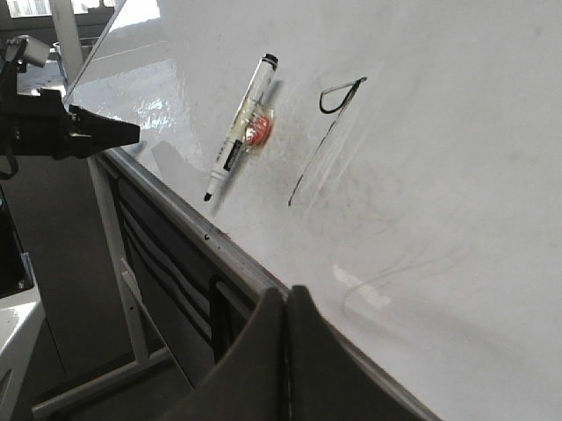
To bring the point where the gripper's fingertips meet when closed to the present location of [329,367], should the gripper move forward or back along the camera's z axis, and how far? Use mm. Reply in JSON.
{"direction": "back", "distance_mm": 44}

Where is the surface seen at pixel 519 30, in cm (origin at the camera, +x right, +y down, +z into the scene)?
(13.4, -9.8, 24.7)

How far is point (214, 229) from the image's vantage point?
1.215 ft

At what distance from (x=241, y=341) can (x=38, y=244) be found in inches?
43.57

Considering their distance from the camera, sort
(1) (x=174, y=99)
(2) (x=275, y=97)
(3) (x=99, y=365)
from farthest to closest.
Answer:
(3) (x=99, y=365) > (1) (x=174, y=99) > (2) (x=275, y=97)

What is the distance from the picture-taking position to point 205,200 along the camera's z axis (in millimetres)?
369

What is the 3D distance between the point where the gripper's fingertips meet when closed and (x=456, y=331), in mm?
125

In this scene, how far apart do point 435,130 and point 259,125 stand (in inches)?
6.20

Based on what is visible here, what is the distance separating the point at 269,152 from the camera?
361mm

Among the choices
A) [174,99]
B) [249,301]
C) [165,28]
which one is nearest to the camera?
[249,301]

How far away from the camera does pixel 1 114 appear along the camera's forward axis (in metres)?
0.40

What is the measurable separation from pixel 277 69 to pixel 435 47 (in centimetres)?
15.7

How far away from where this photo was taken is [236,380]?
0.231 ft

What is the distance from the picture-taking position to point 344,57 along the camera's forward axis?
1.119 ft

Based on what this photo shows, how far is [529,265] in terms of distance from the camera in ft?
0.65

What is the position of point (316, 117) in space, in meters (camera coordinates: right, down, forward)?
(0.025, -0.066, 0.337)

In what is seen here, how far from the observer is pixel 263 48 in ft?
1.41

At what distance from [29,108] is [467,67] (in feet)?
1.26

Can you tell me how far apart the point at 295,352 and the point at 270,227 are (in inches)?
9.57

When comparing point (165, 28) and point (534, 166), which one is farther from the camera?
point (165, 28)

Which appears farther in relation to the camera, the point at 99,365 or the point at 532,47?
the point at 99,365

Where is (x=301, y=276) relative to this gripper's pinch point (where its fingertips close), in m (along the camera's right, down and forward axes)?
(0.011, 0.018, 0.167)

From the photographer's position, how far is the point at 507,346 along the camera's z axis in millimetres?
191

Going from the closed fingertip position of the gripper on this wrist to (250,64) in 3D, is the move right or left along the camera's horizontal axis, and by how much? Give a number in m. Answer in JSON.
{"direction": "left", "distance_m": 0.035}

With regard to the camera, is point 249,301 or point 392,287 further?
point 249,301

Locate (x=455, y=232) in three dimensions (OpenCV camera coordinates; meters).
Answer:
(0.089, 0.016, 0.226)
